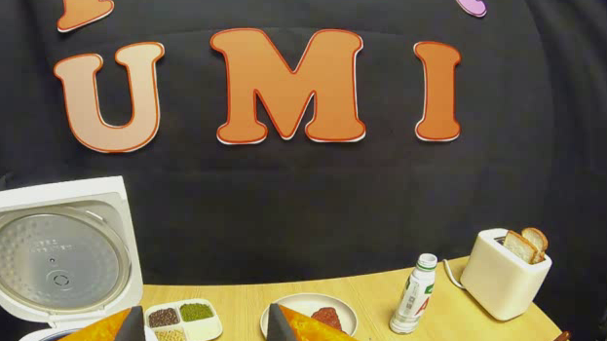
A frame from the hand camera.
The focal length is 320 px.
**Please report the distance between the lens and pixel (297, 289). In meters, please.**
0.728

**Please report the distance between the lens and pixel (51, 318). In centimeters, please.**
29.7

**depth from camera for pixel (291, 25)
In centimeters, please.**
65.1

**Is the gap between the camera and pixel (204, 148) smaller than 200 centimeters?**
Yes

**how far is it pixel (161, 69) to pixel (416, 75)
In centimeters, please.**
61.9

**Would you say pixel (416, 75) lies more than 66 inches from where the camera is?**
No

